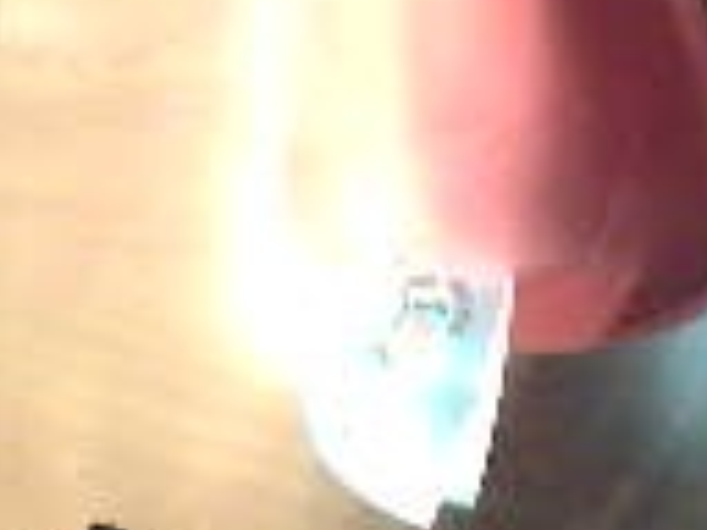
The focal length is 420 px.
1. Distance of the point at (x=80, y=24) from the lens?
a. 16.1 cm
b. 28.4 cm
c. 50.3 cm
a.
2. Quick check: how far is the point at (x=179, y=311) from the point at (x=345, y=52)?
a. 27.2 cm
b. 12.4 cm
b.
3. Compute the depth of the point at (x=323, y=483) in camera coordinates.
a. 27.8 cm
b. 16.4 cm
b.
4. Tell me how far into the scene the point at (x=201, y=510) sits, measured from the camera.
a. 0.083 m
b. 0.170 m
b.
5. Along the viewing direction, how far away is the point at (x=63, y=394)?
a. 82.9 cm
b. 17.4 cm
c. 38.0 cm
b.
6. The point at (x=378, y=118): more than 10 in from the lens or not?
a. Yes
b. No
b.
